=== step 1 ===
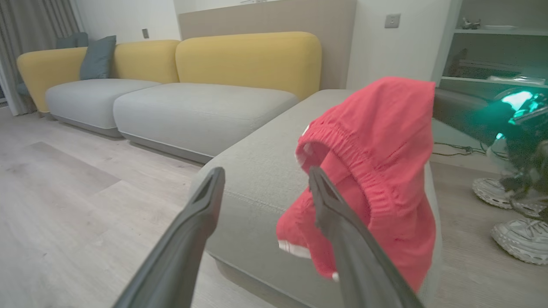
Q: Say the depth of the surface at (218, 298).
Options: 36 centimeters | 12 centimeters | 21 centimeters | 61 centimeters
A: 61 centimeters
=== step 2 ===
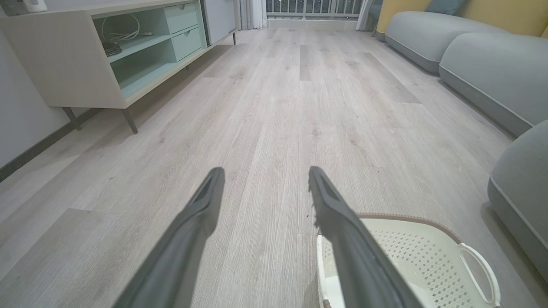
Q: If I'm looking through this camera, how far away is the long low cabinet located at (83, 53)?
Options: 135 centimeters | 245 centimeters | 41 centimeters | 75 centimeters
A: 75 centimeters
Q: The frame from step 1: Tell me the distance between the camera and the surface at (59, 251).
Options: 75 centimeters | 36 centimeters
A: 75 centimeters
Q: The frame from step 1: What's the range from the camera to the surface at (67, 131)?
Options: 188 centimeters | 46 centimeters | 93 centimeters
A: 188 centimeters
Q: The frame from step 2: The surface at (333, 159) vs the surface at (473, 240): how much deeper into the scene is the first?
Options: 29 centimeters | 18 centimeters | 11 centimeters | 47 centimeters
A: 29 centimeters
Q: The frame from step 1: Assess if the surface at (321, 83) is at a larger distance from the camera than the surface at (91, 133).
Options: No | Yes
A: No
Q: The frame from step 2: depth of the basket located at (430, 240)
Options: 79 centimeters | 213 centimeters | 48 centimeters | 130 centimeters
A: 48 centimeters
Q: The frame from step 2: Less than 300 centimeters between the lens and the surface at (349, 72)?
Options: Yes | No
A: Yes
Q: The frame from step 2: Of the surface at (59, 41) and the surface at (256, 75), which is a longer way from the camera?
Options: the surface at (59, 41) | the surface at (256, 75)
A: the surface at (256, 75)
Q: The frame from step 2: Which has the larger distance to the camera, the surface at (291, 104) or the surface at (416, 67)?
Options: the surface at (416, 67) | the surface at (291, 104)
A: the surface at (416, 67)
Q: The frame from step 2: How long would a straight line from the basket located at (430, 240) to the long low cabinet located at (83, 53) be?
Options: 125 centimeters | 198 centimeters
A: 125 centimeters
